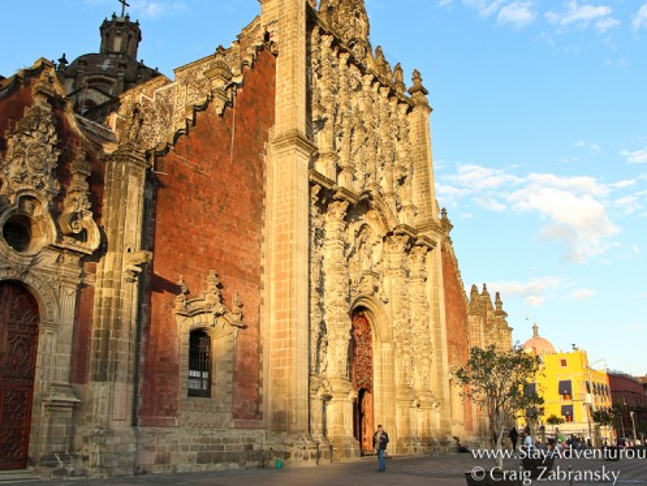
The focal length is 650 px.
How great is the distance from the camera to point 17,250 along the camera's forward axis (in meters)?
14.7

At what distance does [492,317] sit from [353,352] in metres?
17.3

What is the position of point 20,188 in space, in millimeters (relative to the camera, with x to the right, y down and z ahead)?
(-6989, -1260, 14735)

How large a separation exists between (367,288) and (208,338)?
9.24 meters

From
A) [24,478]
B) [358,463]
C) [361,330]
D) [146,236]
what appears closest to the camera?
[24,478]

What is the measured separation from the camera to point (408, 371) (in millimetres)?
28874

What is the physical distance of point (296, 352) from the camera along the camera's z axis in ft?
69.4

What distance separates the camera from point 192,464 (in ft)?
59.0

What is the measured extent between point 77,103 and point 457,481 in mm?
29572

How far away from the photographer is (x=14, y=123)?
15114mm

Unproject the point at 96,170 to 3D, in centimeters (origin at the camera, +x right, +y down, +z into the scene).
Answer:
(-601, -194, 1703)

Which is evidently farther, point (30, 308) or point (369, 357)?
point (369, 357)

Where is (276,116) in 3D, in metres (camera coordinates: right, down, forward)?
(-1.75, -4.71, 24.06)

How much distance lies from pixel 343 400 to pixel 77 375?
10.4 m

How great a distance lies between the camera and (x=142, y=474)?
16330 millimetres

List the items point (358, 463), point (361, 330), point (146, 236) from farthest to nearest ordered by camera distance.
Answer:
point (361, 330)
point (358, 463)
point (146, 236)

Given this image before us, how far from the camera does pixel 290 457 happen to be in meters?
20.0

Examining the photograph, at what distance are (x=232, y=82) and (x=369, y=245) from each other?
392 inches

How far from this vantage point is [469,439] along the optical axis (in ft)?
115

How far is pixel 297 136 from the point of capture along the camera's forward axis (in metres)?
23.1

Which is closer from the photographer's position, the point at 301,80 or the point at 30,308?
the point at 30,308

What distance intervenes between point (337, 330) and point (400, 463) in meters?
5.28

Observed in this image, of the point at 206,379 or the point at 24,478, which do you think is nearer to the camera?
the point at 24,478
